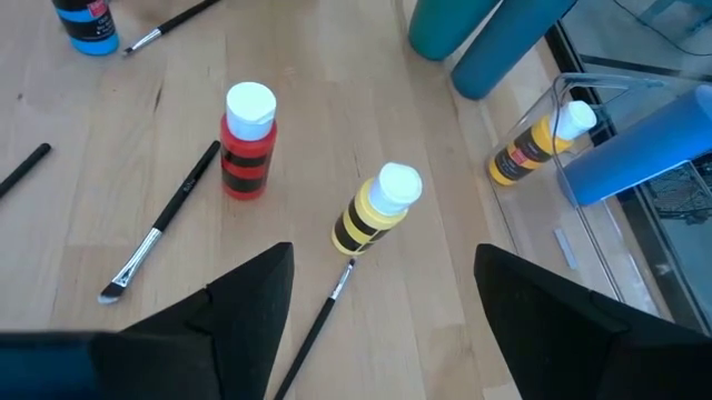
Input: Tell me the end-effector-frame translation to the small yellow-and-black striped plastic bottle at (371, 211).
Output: 0.001 m to the left; 0.031 m down; 0.110 m forward
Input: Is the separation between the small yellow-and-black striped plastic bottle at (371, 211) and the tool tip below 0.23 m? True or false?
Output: true
